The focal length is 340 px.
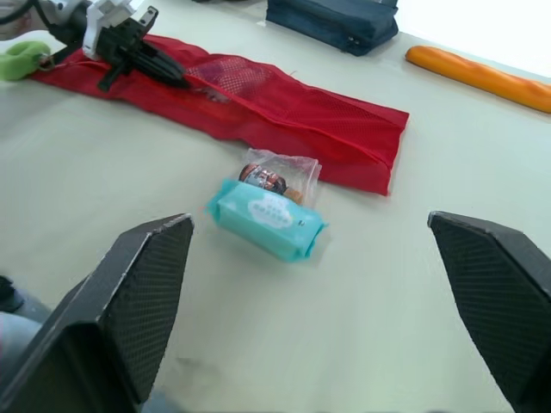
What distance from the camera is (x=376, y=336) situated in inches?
9.02

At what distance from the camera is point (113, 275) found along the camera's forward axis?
6.2cm

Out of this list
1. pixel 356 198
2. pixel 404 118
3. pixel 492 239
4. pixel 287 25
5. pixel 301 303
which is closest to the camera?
pixel 492 239

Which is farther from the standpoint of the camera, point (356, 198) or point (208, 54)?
point (208, 54)

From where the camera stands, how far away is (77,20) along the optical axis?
0.365 m

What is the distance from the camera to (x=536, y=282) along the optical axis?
6.1 cm

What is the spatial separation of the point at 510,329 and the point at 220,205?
236mm

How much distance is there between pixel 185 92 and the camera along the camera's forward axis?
40.1cm

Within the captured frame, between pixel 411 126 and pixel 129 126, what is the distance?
341 mm

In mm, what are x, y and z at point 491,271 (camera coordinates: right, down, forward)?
(47, 14, 72)

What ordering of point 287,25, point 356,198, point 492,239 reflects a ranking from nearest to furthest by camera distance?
point 492,239 → point 356,198 → point 287,25

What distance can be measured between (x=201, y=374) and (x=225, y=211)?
126 mm

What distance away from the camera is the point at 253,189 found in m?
0.292

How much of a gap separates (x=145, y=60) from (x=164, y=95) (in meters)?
0.043

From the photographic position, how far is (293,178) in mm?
330

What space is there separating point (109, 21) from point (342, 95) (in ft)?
0.947

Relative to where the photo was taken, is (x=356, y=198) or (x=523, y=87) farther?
(x=523, y=87)

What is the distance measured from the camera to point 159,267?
7.6cm

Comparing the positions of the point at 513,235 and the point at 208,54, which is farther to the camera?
the point at 208,54

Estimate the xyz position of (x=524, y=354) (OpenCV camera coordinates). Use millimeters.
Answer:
(48, 29, 64)

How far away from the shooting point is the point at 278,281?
0.848 feet

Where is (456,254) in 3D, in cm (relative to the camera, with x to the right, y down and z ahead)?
(4.7, 1.2, 8.6)

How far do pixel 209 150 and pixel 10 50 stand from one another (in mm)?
288
